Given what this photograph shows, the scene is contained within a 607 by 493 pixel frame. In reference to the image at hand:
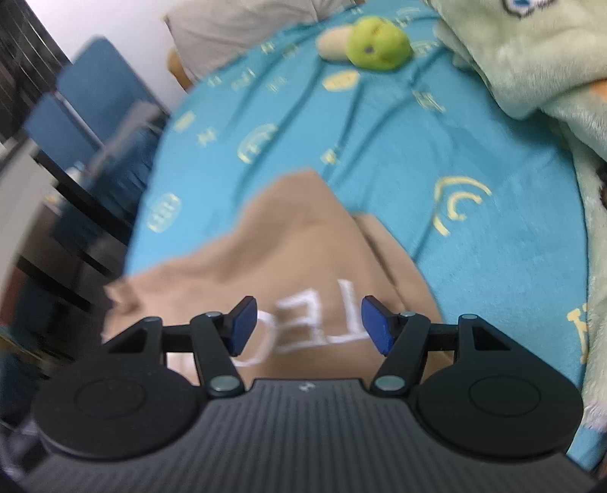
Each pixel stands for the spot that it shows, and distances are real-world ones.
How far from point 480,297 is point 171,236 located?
0.38 meters

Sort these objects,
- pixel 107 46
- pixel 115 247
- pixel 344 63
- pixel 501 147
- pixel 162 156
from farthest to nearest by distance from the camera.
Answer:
pixel 115 247
pixel 107 46
pixel 162 156
pixel 344 63
pixel 501 147

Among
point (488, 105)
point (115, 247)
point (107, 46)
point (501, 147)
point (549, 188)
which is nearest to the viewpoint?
point (549, 188)

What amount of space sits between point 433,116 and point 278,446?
37.2cm

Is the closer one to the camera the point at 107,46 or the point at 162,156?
the point at 162,156

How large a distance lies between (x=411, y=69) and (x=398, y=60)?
0.03m

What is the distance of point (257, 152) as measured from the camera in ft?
1.27

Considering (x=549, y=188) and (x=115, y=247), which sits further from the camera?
(x=115, y=247)

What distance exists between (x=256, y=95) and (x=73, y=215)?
3.255 ft

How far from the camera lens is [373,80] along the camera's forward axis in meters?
0.40

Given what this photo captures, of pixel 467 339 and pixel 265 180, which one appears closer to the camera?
pixel 467 339

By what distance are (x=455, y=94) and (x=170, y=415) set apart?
0.44 meters

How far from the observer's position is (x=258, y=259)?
211 millimetres

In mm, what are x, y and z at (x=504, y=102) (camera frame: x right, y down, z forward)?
(195, -133, 208)

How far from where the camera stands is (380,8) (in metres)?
0.67

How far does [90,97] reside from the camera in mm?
907

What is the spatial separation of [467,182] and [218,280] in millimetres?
241

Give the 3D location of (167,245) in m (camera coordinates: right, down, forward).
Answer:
(-0.201, 0.014, 0.366)

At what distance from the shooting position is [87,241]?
102.5 cm

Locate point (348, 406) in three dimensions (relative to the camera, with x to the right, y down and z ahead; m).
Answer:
(0.008, 0.035, 0.049)

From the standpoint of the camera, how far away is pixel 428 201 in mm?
234

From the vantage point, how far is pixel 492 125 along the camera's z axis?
274mm

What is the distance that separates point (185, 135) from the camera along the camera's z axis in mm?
604
